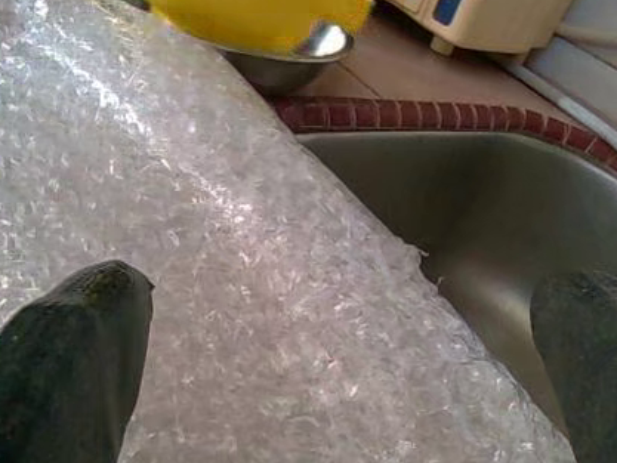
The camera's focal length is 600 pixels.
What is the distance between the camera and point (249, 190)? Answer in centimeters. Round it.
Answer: 18
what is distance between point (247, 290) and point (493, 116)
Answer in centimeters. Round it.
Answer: 34
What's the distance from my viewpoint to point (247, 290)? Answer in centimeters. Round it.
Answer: 15
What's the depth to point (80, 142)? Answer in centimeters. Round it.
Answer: 17
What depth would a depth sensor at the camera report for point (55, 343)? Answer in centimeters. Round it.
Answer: 7
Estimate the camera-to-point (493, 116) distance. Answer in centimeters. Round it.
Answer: 43
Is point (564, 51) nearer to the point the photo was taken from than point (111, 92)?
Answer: no
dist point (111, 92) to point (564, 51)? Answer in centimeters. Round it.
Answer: 47
